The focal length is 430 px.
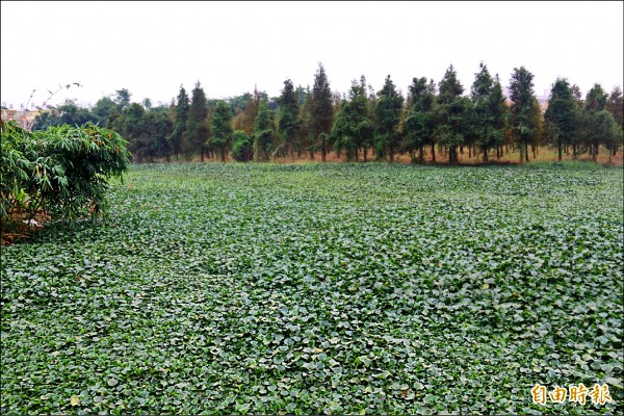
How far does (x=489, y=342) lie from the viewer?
470cm

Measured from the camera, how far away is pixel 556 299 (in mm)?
5699

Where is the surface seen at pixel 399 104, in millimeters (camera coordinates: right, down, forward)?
(5838, -6874, 28266)

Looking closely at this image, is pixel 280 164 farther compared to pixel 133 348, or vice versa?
pixel 280 164

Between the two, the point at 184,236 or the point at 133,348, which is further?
the point at 184,236

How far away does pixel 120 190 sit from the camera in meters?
14.3

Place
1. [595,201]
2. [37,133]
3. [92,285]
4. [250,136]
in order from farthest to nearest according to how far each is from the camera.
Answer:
[250,136] > [595,201] > [37,133] > [92,285]

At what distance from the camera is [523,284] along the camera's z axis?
6.11 metres

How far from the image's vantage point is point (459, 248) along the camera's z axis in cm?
742

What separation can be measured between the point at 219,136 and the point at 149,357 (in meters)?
31.8

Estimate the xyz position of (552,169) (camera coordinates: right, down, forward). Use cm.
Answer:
(1324, -214, 2339)

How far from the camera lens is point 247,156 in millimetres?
35062

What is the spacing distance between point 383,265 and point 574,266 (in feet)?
9.95

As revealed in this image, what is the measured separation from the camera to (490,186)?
1633cm

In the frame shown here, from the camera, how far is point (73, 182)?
301 inches

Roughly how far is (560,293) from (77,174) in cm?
811

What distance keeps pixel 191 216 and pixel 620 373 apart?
8.27m

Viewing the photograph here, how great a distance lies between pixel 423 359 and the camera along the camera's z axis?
13.6 ft

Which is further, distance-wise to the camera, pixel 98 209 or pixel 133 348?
pixel 98 209

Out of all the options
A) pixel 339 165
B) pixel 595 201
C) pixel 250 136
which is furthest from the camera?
pixel 250 136

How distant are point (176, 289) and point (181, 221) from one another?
4.07 metres

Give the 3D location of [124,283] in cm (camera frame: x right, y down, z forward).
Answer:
(-244, 98, 553)

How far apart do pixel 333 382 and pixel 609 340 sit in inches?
130
